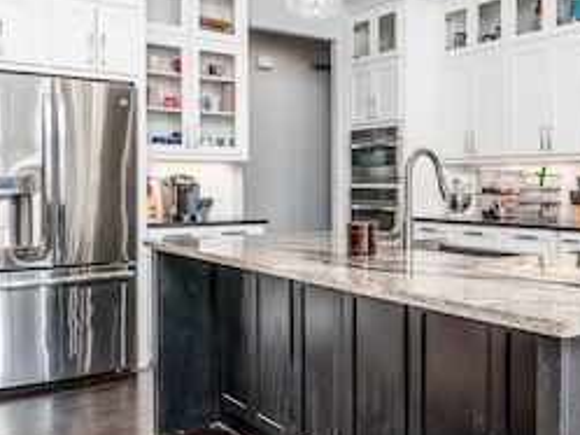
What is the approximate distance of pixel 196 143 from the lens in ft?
18.0

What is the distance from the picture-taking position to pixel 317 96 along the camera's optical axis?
7.54m

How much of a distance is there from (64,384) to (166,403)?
4.36 ft

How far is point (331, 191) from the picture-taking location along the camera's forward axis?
23.9 ft

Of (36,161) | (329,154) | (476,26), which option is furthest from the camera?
(329,154)

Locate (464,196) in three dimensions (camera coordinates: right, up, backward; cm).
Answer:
(148, 18, -581)

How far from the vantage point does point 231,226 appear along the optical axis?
5357mm

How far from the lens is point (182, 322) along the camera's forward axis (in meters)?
3.56

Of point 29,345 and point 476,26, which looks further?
point 476,26

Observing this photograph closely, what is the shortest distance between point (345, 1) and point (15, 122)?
3.31m

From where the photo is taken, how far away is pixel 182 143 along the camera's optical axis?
215 inches

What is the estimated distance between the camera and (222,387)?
360 centimetres

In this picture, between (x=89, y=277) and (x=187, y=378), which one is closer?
(x=187, y=378)

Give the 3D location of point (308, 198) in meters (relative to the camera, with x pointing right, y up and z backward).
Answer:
(0.24, 0.20, -7.61)

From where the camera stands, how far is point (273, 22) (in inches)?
242

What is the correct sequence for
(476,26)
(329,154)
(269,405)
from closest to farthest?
(269,405), (476,26), (329,154)

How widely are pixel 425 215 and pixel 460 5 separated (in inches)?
70.1

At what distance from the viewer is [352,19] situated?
643 centimetres

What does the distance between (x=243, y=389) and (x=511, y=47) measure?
326 centimetres

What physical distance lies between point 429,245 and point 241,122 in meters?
2.95

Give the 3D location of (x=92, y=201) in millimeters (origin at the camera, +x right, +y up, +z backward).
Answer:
(-1122, 112, -4671)

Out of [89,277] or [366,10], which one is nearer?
[89,277]

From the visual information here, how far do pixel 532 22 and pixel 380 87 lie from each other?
1503mm
